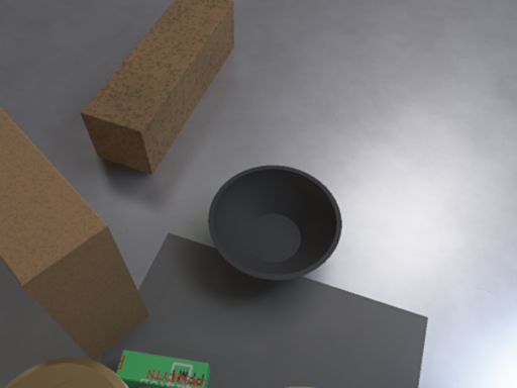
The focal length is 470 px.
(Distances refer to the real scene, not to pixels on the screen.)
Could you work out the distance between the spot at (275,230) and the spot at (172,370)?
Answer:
14.0 centimetres
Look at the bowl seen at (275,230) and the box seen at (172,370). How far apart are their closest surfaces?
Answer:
6.6 centimetres
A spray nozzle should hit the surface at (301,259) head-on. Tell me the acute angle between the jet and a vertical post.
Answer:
44°
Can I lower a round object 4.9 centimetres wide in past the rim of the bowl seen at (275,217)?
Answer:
Yes
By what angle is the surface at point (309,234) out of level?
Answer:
42°
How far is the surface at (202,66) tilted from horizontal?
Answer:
90°
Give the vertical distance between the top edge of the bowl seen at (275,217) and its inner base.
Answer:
3.1 centimetres
